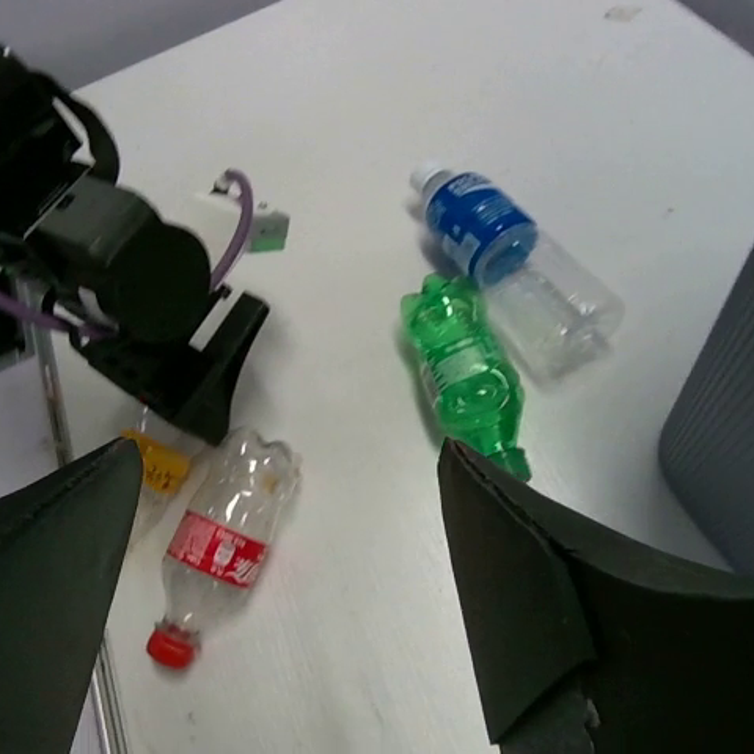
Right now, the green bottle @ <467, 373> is 277 mm from the gripper tips.
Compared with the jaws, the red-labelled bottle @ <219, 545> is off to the left.
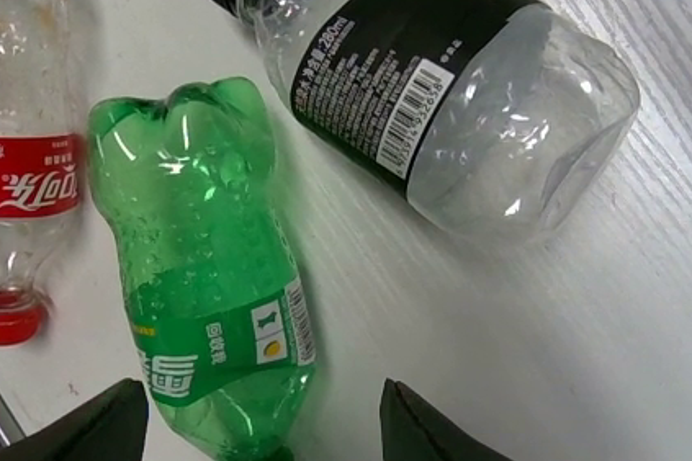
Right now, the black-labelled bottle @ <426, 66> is 90 mm from the gripper tips.
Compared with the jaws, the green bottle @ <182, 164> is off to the left.
